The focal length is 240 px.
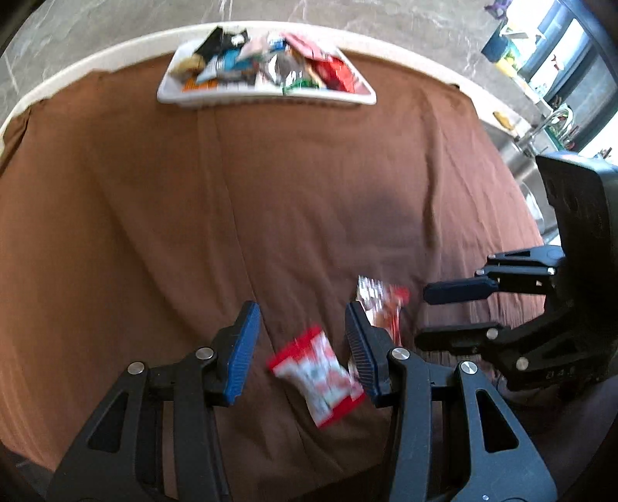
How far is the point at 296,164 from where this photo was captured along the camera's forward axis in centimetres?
22.3

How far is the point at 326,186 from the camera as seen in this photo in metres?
0.220

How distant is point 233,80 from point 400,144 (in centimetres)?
24.2

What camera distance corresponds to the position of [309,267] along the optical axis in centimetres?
18.6

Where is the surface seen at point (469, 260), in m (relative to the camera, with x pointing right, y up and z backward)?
(0.195, -0.014, -0.230)

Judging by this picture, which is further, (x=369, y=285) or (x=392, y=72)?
(x=392, y=72)

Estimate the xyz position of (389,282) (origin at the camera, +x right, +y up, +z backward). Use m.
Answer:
(0.075, -0.030, -0.196)

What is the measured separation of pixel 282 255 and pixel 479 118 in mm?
783

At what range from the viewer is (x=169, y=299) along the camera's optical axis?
152 millimetres

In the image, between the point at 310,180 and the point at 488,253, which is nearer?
the point at 310,180

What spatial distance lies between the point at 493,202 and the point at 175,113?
18.76 inches

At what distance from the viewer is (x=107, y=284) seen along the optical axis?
5.55 inches

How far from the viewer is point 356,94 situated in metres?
0.270

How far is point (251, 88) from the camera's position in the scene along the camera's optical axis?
0.769ft

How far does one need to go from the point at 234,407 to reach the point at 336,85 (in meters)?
0.377

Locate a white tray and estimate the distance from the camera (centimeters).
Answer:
(267, 94), 24.2 centimeters

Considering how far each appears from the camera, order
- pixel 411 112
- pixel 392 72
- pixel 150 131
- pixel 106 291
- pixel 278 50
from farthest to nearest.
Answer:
pixel 392 72
pixel 411 112
pixel 278 50
pixel 150 131
pixel 106 291

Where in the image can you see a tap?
(541, 128)

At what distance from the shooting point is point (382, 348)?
0.263 ft

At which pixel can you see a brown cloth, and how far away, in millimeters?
(270, 193), 205 millimeters
